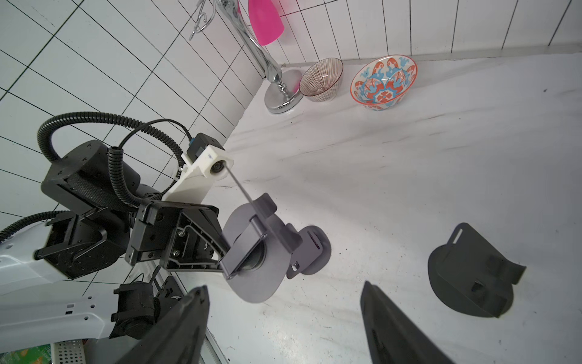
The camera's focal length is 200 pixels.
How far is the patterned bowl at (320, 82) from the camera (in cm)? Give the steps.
Actual span ~ 12.4 cm
Edges: (313, 101), (330, 58)
Span in pixels = sqrt((330 - 313)**2 + (101 - 58)**2) = 46 px
Distance from the camera = focal length * actual span / span in pixels = 200 * 12.4 / 46 = 53.9 cm
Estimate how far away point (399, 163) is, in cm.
38.4
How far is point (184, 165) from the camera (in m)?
0.241
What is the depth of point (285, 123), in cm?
59.7
